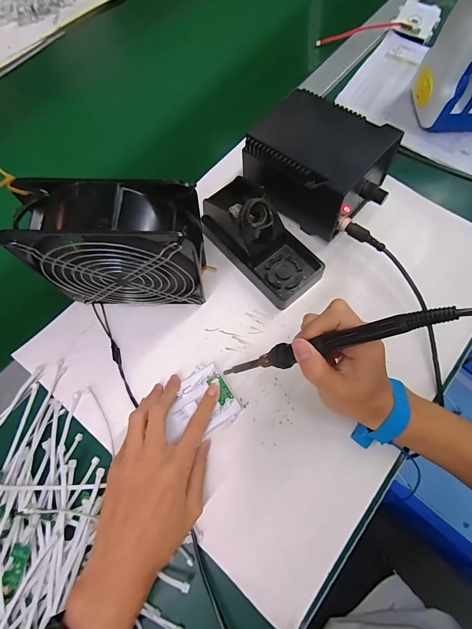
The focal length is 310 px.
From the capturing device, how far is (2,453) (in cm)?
32.2

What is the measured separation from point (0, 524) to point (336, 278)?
1.392ft

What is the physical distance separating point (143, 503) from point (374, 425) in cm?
21.2

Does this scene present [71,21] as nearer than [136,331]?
No

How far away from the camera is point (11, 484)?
30.4 cm

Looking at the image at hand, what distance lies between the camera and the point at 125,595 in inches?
9.22

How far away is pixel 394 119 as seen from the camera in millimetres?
449

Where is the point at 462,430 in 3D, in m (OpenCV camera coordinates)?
(0.205, 0.104, 0.283)

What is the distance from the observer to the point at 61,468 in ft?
1.01

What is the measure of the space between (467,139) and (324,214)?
0.28m

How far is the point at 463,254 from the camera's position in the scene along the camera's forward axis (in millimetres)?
406

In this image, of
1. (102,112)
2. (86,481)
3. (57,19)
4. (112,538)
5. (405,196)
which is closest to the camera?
(112,538)

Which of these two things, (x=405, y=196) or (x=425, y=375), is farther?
(x=405, y=196)

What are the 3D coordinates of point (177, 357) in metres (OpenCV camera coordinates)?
(-0.067, 0.049, 0.357)

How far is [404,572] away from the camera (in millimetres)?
710

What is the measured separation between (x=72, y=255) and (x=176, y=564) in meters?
0.29

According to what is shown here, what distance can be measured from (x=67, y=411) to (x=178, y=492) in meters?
0.15

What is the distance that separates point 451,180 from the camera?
41.1 centimetres

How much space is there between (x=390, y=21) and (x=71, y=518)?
810 millimetres

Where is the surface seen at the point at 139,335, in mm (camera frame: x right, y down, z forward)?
(-112, 25, 365)

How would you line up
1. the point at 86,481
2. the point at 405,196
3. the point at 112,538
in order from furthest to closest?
the point at 405,196, the point at 86,481, the point at 112,538

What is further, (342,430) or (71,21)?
(71,21)

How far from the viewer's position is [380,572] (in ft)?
1.45
